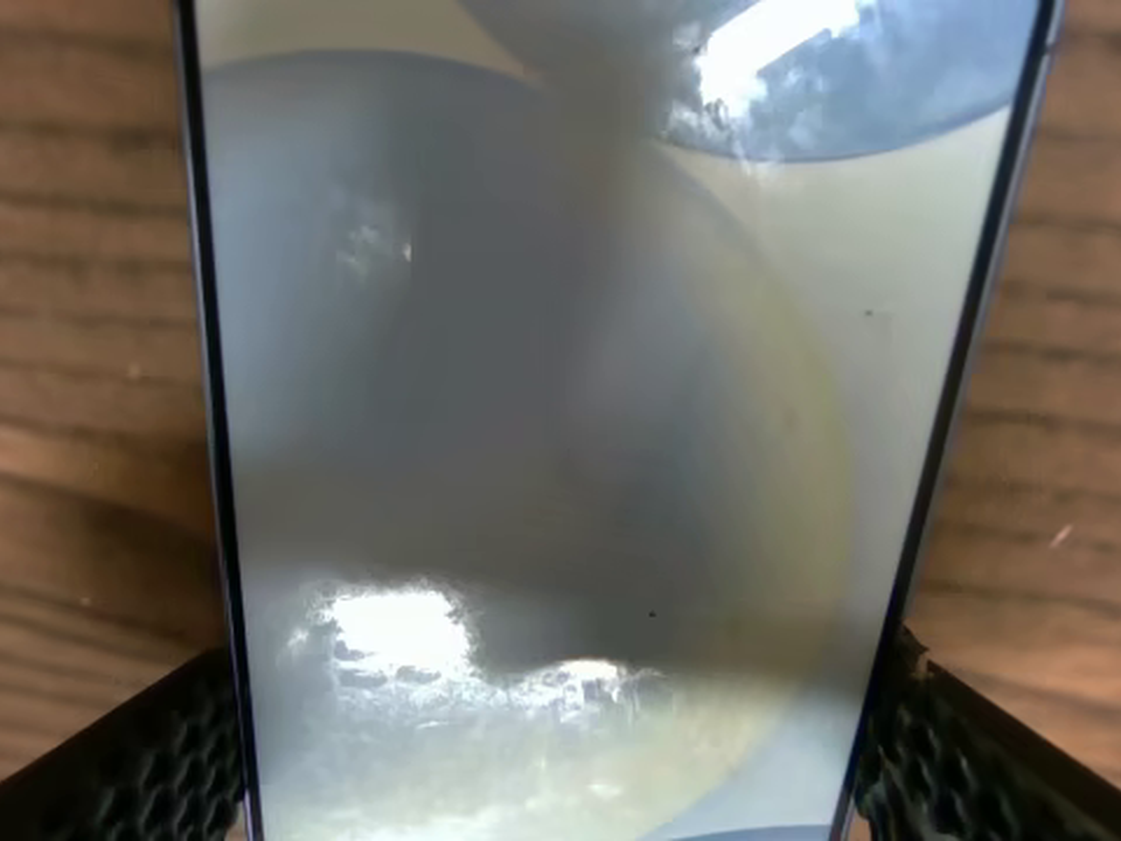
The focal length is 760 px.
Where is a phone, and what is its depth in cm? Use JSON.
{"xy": [599, 232], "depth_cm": 7.4}
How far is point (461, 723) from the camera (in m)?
0.089
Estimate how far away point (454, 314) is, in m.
0.076
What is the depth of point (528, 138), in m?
0.071
